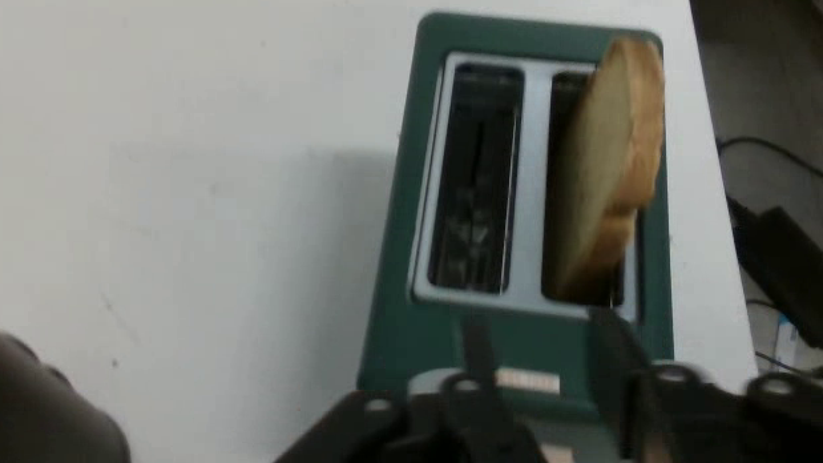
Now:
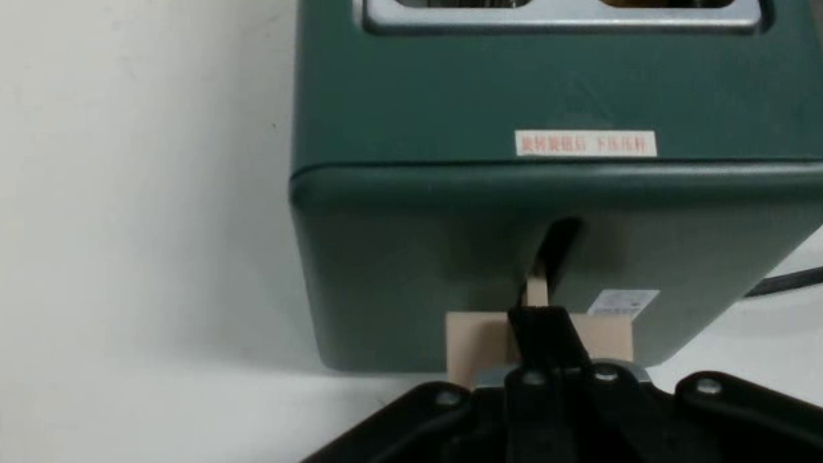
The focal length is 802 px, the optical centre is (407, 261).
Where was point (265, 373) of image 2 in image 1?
out of view
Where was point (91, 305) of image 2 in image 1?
[216, 418]
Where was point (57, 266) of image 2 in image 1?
[197, 388]
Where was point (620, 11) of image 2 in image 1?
[555, 303]
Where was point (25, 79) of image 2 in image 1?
[191, 251]
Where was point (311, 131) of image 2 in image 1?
[374, 356]
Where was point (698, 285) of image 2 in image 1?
out of view
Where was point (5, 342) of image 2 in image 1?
[157, 438]
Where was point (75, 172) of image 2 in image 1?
[216, 321]
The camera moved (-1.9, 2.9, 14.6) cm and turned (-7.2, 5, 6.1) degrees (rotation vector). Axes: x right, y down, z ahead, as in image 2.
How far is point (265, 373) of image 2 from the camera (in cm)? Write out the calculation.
In image 1: out of view, so can't triangulate
Estimated depth: about 32.2 cm
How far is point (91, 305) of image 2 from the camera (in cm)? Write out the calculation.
In image 1: (216, 418)
Lens distortion: small
Without the rotation = (216, 418) rotated by (7.2, -5, -6.1) degrees = (157, 341)
Disparity in x = 157 - 91 = 66 px
Pixels from centre = 157 - 407 = -250 px
Depth = (focal length * move right - pixels from centre * move ahead) / disparity = (802 * (-1.9) - (-250) * 14.6) / 66 = (-1523.8 - (-3650)) / 66 = 2126.2 / 66 = 32.2 cm
